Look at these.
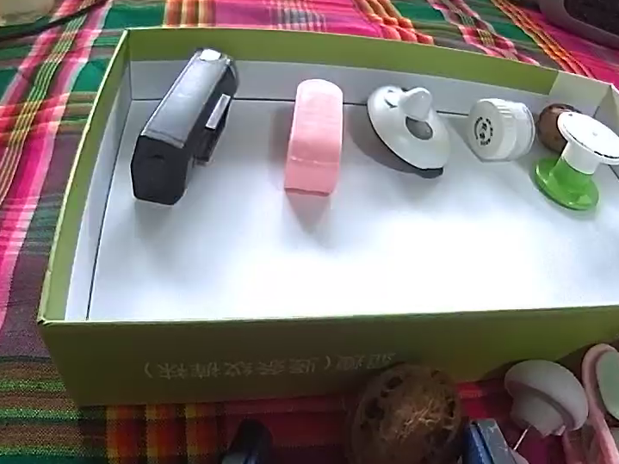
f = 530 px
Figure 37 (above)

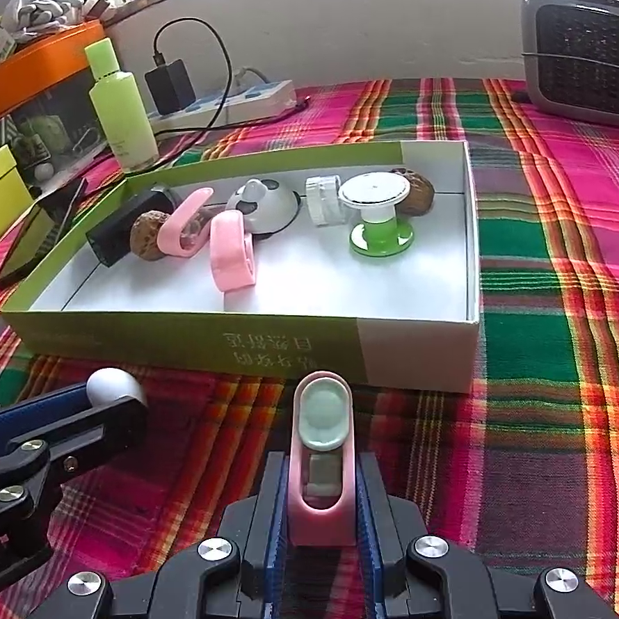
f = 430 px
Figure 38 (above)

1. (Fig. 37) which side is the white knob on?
right
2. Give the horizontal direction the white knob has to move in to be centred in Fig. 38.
right
